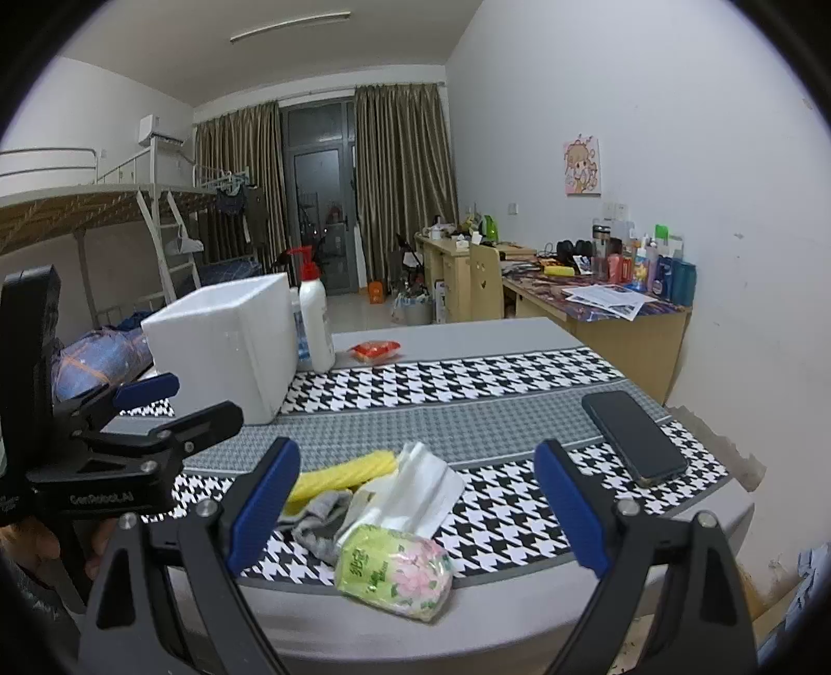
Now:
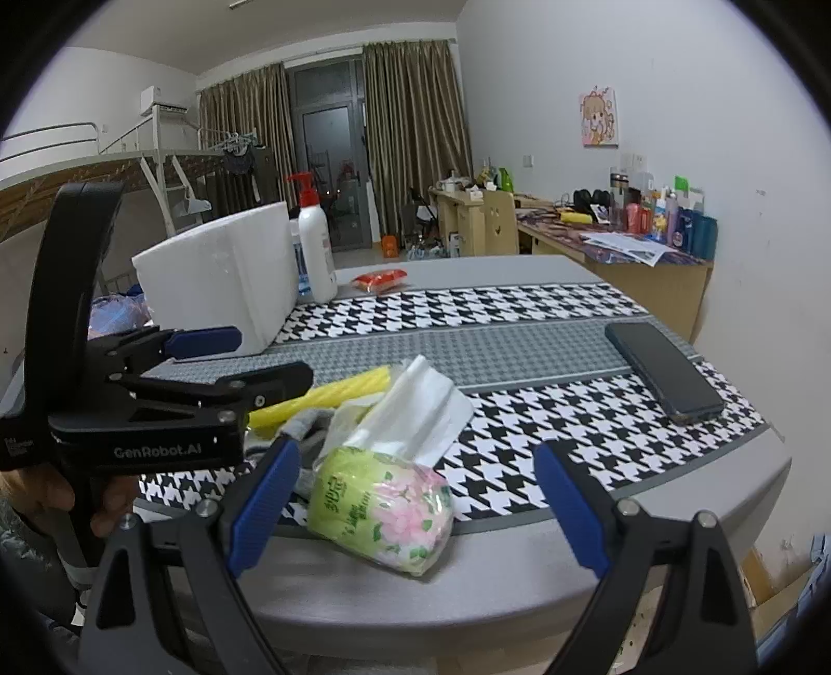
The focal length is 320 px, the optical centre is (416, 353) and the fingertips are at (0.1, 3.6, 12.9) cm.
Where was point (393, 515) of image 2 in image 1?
[406, 578]
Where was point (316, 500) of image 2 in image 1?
[342, 567]
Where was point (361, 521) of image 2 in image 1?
[381, 582]
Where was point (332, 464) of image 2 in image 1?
[355, 539]
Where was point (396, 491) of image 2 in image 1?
[408, 560]
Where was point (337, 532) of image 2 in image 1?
[361, 591]
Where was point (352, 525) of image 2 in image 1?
[373, 586]
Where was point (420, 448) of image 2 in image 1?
[421, 520]
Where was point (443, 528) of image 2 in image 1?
[445, 585]
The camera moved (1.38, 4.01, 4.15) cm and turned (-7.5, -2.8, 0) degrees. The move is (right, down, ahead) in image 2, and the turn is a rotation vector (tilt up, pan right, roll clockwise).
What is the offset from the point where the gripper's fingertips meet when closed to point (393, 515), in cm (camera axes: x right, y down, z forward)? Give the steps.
Match in image 1: (406, 578)
Lens distortion: significant, but it mostly cancels in the depth
With the camera's turn undone = (406, 578) rotated by (7.5, 2.8, 0) degrees = (422, 520)
Parallax in x = 422 - 393 = 29 px
Pixels from centre = 422 - 416 = 6 px
Depth = (focal length * move right - pixels from centre * move ahead) / parallax = (320 * 1.38 - 6 * 4.15) / 29 = (441.6 - 24.9) / 29 = 416.7 / 29 = 14.4 cm
Right of the camera ~ -1.1 cm
Down from the camera ~ 8.1 cm
From the fingertips = (right, down, depth) - fingertips = (-1.1, 8.1, 14.4) - (0.1, 3.6, 12.9) = (-1.2, 4.5, 1.5) cm
Between the fingers? no
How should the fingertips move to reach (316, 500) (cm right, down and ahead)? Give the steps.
Match in image 1: (342, 567)
Lens distortion: too large to triangulate
Estimated depth ~ 15.4 cm
Right of the camera ~ -5.4 cm
Down from the camera ~ 8.0 cm
From the fingertips = (right, down, depth) - fingertips = (-5.4, 8.0, 15.4) - (0.1, 3.6, 12.9) = (-5.5, 4.4, 2.5) cm
Between the fingers? no
